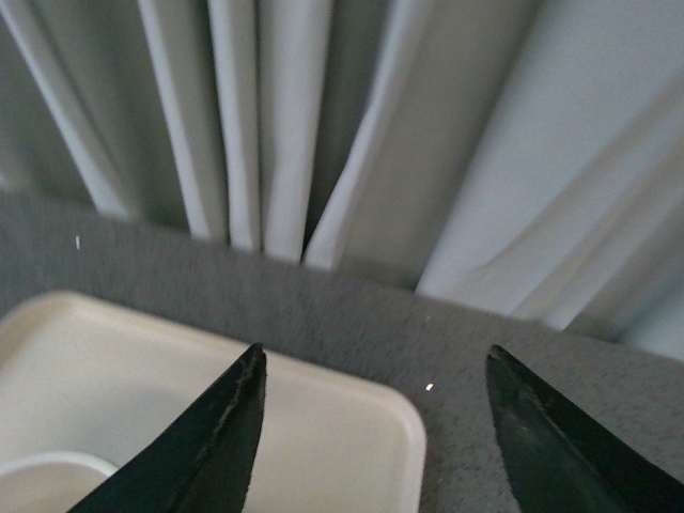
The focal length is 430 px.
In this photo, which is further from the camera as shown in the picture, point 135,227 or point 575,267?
point 135,227

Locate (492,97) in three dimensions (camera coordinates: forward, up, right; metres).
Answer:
(0.257, 0.099, 0.091)

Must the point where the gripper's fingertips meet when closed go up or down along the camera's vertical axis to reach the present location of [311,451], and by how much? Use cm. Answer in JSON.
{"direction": "down", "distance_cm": 10.0}

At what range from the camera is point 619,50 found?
0.608ft

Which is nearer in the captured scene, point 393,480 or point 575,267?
point 393,480

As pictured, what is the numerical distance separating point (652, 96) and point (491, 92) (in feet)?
0.29

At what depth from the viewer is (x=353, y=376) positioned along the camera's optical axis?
0.31 metres

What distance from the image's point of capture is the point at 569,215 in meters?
0.26

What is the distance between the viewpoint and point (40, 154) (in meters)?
0.41

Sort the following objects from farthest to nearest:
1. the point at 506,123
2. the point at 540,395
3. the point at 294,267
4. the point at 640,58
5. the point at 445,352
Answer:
the point at 294,267
the point at 445,352
the point at 506,123
the point at 640,58
the point at 540,395

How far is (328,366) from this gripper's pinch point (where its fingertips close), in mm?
219

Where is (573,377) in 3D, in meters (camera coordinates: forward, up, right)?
(0.332, -0.092, 0.182)

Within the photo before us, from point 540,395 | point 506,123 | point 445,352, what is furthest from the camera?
point 445,352

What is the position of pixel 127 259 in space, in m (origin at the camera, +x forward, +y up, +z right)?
(0.358, 0.002, -0.181)

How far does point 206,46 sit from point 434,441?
29.1 cm

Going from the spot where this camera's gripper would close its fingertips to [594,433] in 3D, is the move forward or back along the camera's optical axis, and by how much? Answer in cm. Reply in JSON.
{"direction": "back", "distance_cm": 3.0}

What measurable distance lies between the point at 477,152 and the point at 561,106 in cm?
7.5

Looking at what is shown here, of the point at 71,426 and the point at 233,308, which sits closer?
the point at 71,426

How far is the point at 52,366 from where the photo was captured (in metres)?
0.29

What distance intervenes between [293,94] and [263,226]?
13.9 centimetres

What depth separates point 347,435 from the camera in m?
0.28

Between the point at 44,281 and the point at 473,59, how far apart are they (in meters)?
0.35

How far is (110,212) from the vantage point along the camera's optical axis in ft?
1.26

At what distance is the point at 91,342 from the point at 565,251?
0.34 metres

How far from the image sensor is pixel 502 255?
30.6 cm

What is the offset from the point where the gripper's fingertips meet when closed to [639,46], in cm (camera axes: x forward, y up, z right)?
(7.8, 11.4, 11.8)

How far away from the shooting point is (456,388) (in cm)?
31.5
